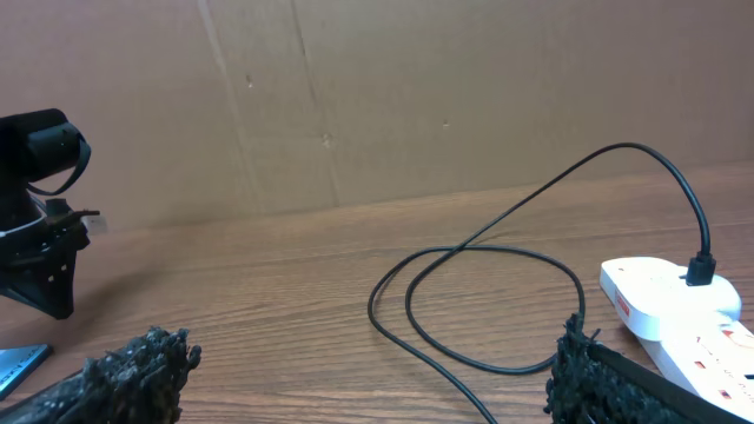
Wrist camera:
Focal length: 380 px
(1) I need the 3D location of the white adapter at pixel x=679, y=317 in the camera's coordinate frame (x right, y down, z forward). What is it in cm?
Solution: 21.3, 7.5, 26.4
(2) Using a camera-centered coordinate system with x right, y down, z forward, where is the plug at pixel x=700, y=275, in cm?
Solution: 23.1, 4.6, 26.7
